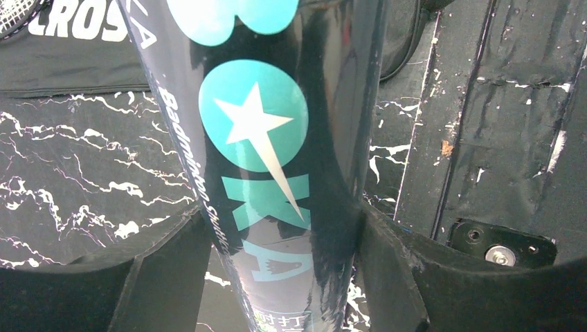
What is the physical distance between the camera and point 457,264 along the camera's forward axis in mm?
70

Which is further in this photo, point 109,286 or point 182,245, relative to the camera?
point 182,245

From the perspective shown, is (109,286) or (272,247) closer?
(109,286)

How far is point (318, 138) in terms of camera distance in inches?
2.97

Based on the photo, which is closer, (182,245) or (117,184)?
(182,245)

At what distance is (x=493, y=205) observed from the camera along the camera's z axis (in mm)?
239

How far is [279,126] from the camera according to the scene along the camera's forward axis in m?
0.071

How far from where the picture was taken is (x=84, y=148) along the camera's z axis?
375mm

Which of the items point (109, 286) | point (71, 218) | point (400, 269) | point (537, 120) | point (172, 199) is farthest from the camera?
point (71, 218)

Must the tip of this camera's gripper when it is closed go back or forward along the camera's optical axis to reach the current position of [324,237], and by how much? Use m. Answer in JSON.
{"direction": "back", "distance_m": 0.046}

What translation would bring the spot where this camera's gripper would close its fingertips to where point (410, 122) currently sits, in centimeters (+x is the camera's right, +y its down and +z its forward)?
(10.5, -5.7, 10.1)

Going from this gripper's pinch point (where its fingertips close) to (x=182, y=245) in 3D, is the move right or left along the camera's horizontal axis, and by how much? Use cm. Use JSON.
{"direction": "left", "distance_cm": 3.4}

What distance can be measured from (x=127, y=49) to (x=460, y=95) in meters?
0.342

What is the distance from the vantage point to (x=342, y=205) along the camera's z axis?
98 mm

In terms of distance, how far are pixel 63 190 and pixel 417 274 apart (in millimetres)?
458

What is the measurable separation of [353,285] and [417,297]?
8.63 inches

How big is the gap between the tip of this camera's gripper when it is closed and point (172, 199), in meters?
0.228

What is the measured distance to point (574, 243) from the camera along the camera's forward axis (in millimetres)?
221

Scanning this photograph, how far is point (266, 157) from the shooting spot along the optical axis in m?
0.077

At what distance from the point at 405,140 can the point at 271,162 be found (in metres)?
0.205

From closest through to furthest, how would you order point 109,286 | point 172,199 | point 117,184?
point 109,286 < point 172,199 < point 117,184

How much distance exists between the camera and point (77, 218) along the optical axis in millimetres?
390

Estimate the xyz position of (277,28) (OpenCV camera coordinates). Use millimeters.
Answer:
(-2, -27, 57)

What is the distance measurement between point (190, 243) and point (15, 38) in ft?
1.537

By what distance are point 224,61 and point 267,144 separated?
22 millimetres

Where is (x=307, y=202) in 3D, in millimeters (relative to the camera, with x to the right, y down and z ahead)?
(6, 10, 90)

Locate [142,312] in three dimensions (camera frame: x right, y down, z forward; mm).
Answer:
(-37, 37, 76)
